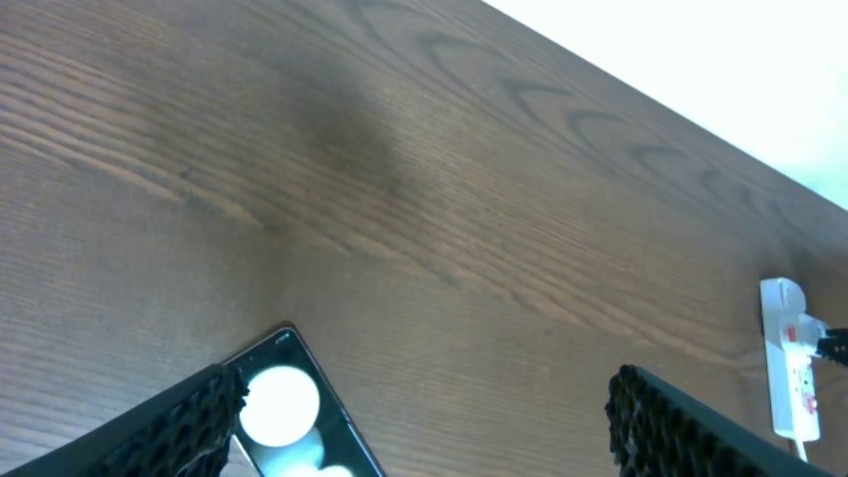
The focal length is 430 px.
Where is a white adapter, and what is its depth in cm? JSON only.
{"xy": [793, 330], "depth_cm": 54.0}
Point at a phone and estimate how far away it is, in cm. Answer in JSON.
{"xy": [327, 452], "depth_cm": 32.3}
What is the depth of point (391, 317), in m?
0.374
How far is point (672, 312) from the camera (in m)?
0.521
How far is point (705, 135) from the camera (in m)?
0.645
